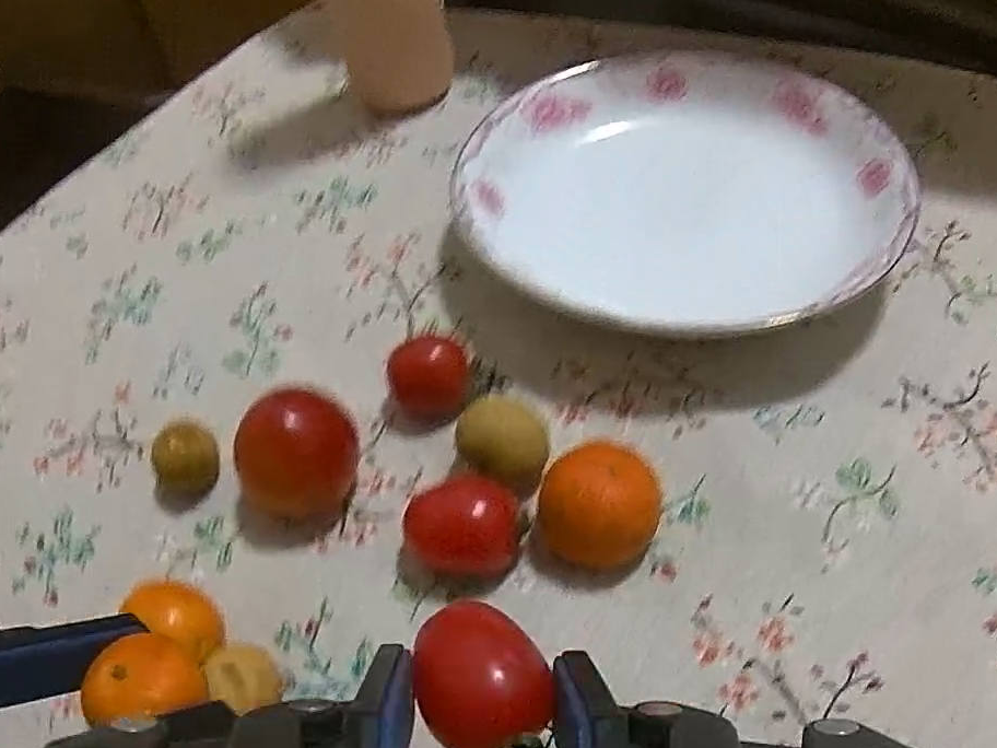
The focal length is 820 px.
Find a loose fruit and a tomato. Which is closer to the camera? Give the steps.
Loose fruit: pixel (460, 525), depth ≈ 23.3 cm
Tomato: pixel (482, 678), depth ≈ 13.3 cm
Depths: 13.3 < 23.3
Closer to the camera: tomato
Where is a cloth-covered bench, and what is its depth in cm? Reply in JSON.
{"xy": [963, 487], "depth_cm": 22.9}
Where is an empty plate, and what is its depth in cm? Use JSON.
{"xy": [690, 93], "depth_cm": 34.0}
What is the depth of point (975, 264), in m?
0.280
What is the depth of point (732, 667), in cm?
21.7
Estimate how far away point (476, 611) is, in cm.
14.3
